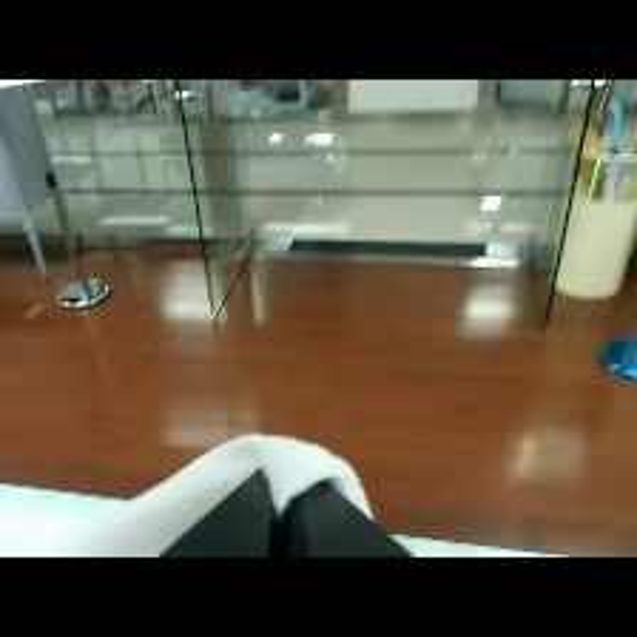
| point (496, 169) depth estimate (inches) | 41 |
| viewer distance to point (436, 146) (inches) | 41 |
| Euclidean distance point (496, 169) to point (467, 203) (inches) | 3 |
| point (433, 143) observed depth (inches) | 41 |
